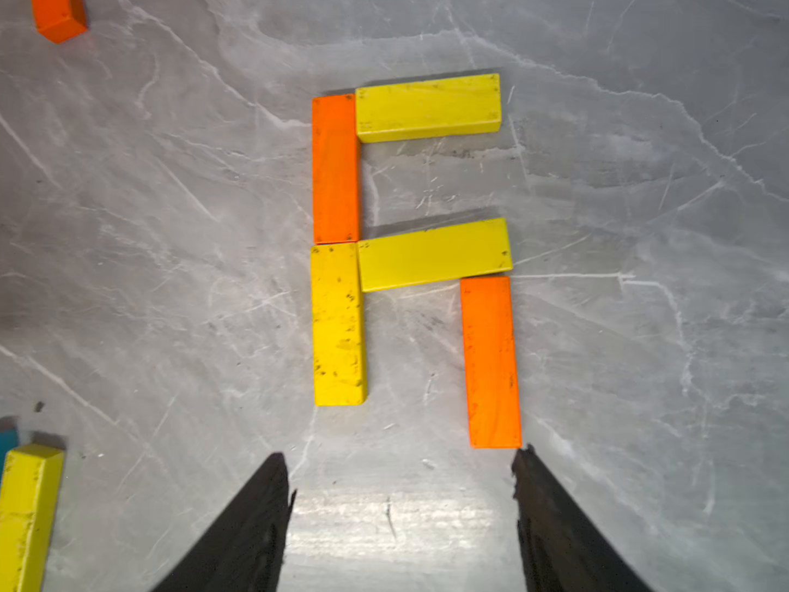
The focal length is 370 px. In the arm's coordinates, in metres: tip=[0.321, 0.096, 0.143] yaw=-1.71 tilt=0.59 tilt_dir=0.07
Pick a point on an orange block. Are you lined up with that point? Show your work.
Orange block: pixel (492, 381)
Spot straight below the gripper: (433, 378)
Gap right in the image ≈ 0.034 m
Gap up in the image ≈ 0.002 m
Image right, in the arm's axes = (cos(yaw), sin(yaw)) = (cos(-1.71), sin(-1.71)) = (-0.139, -0.990)
Image up, in the arm's axes = (-sin(yaw), cos(yaw)) = (0.990, -0.139)
Move = gap right · image right + gap up · image up = 0.034 · (-0.139, -0.990) + 0.002 · (0.990, -0.139) = (-0.003, -0.034) m
Goal = tip + move = (0.321, 0.096) + (-0.003, -0.034) = (0.318, 0.062) m
Length of the move = √((-0.003)² + (-0.034)²) = 0.034 m
Lined up (within 0.02 m)? 0.034 ≥ 0.02, so no
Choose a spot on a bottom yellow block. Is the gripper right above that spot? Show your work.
Bottom yellow block: pixel (339, 365)
Spot straight below the gripper: (433, 378)
Gap right in the image ≈ -0.056 m
Gap up in the image ≈ 0.008 m
Image right, in the arm's axes = (cos(yaw), sin(yaw)) = (cos(-1.71), sin(-1.71)) = (-0.139, -0.990)
Image up, in the arm's axes = (-sin(yaw), cos(yaw)) = (0.990, -0.139)
Move = gap right · image right + gap up · image up = -0.056 · (-0.139, -0.990) + 0.008 · (0.990, -0.139) = (0.016, 0.054) m
Goal = tip + move = (0.321, 0.096) + (0.016, 0.054) = (0.337, 0.150) m
Length of the move = √(0.016² + 0.054²) = 0.056 m
Lined up (within 0.02 m)? 0.056 ≥ 0.02, so no
